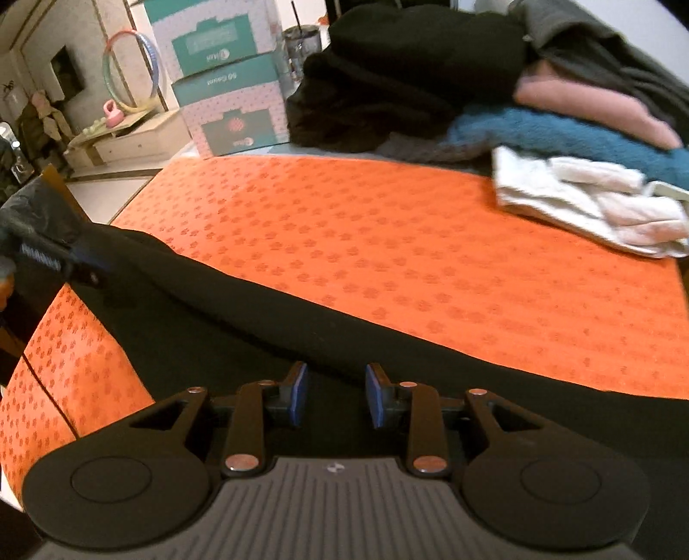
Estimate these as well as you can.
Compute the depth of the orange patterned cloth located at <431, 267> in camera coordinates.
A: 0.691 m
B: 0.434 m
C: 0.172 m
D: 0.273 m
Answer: D
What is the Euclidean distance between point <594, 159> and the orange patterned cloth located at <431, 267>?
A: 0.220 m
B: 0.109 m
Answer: A
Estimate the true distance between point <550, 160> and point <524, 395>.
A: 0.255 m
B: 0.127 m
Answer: A
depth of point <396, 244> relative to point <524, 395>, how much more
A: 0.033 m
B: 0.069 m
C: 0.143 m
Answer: C
